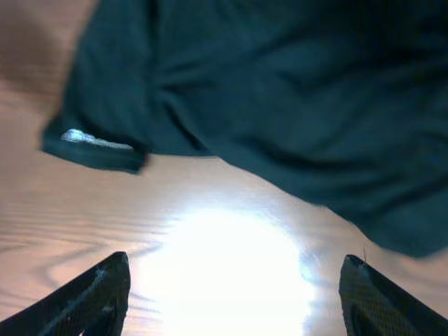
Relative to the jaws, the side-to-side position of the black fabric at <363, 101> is 13.2 cm to the right.
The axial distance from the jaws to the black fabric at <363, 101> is 24.5 cm.
